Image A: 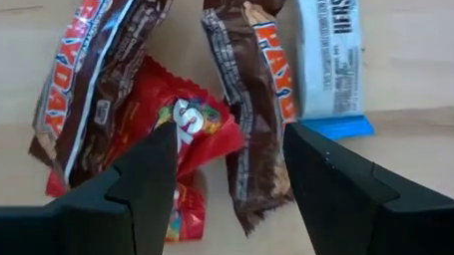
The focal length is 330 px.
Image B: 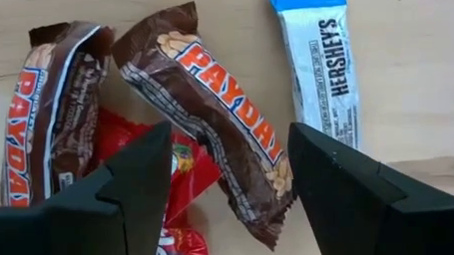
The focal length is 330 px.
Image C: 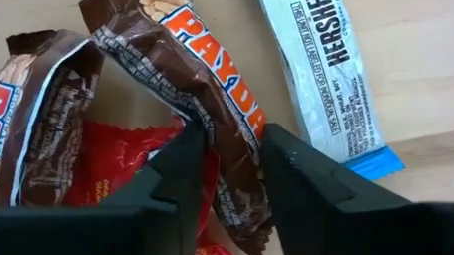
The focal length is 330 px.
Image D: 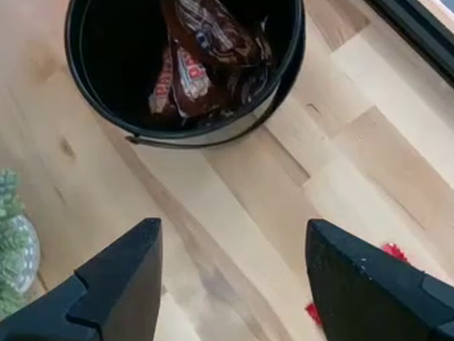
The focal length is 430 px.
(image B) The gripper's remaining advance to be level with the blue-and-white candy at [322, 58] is 1.1in.
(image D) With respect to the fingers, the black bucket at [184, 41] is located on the left.
